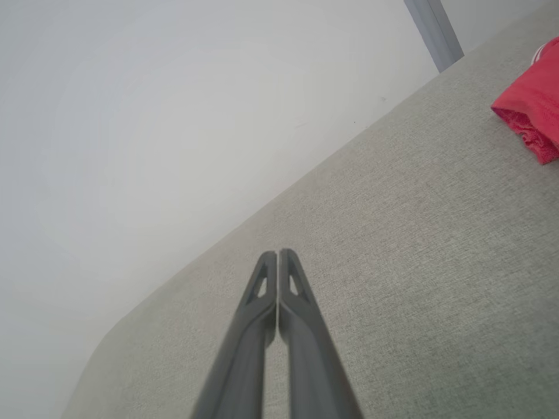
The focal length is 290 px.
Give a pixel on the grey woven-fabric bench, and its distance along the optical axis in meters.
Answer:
(423, 262), 0.207 meters

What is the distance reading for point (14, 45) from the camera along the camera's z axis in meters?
0.443

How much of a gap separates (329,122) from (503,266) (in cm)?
48.0

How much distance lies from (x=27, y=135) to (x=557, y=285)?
74.7 centimetres

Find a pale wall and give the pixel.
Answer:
(74,116)

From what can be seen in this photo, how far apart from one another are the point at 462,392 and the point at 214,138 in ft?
1.845

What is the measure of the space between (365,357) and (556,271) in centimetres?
11.8

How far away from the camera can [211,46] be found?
1.696ft

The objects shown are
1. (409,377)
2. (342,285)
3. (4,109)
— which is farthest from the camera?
(4,109)

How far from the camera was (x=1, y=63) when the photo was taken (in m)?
0.454

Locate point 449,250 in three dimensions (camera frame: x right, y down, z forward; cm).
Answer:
(11.6, 2.8, 20.0)

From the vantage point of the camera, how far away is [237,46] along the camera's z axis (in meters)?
0.520

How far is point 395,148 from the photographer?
32.2cm

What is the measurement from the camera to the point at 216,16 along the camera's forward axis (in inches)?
19.39

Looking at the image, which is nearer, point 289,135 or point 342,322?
point 342,322

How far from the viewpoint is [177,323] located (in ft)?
1.319

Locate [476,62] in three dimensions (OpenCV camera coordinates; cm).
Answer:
(23.1, -17.3, 33.9)

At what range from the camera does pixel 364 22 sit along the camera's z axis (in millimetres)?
510

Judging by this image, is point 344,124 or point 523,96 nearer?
point 523,96

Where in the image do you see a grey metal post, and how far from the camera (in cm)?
[432,31], 53.3 cm
